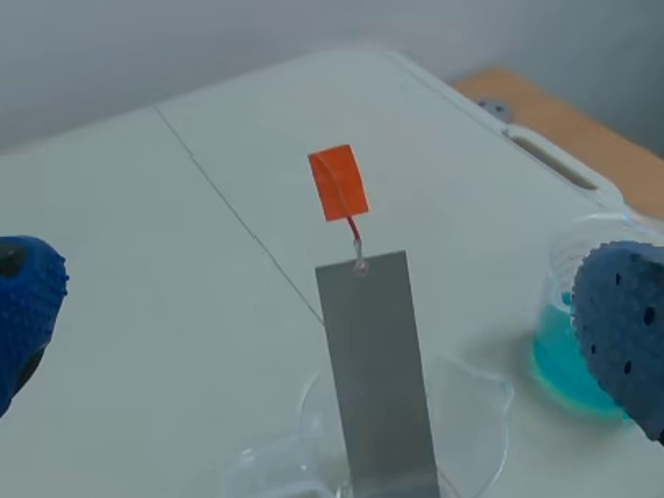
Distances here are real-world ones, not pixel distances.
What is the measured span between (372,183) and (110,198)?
22.0 cm

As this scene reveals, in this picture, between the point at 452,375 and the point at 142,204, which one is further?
the point at 142,204

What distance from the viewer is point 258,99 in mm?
636

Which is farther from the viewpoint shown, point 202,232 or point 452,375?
point 202,232

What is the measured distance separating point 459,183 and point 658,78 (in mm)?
745

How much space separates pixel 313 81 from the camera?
0.66 m

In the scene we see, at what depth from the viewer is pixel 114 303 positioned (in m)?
0.45

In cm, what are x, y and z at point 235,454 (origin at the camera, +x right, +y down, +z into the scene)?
(-5.6, 12.0, 37.3)

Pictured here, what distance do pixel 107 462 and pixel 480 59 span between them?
28.69 inches

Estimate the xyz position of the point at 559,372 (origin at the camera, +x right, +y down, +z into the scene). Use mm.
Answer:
(135, 74, 403)

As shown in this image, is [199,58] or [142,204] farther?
[199,58]

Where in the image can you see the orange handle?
(332,181)

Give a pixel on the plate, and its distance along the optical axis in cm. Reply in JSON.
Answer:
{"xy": [377, 383], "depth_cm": 32.9}

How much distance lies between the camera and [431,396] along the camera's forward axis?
1.329 feet

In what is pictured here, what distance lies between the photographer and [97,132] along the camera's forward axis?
23.27 inches

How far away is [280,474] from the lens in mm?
367

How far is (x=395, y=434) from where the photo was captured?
13.30 inches

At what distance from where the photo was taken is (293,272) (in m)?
0.48

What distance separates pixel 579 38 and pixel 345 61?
444 millimetres
